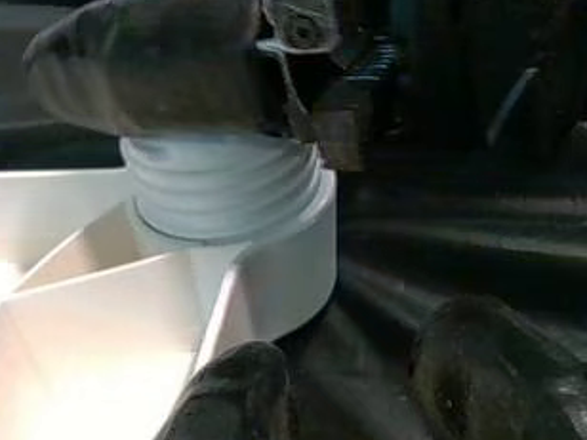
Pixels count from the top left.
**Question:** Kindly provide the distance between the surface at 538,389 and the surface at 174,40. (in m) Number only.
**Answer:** 0.093

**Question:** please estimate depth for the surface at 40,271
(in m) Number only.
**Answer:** 0.177

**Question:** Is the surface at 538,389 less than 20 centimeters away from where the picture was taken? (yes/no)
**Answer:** Yes.

